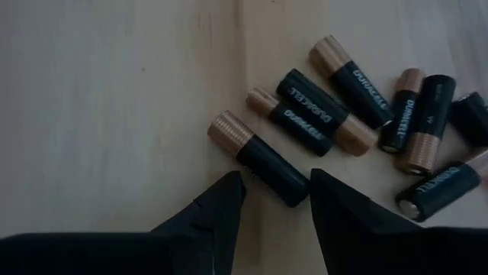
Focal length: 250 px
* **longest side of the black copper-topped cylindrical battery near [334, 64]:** 4.8 centimetres.
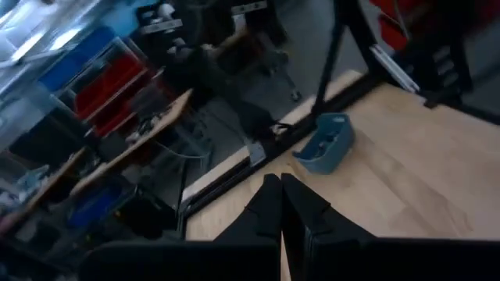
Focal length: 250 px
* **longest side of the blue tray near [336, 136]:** 15.9 centimetres.
